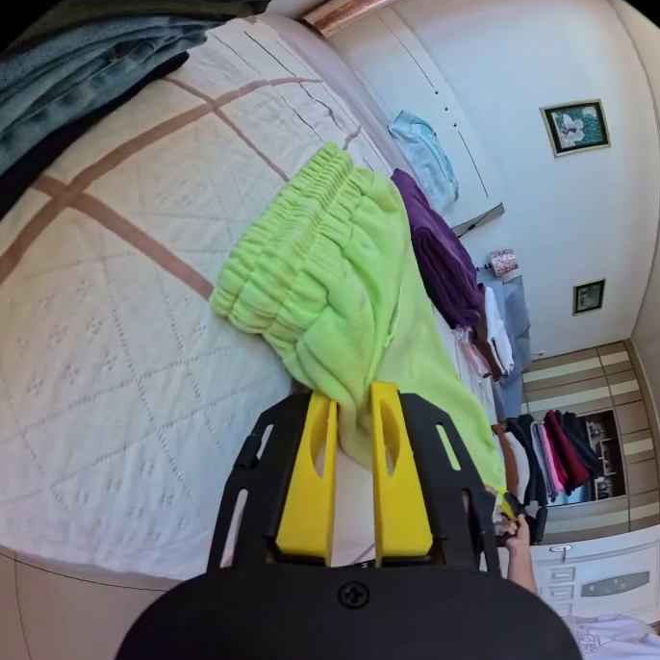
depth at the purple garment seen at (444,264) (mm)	595
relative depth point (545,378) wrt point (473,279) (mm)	2981
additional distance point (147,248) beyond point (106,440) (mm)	41
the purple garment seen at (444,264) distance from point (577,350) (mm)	4961
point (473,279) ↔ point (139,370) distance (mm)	852
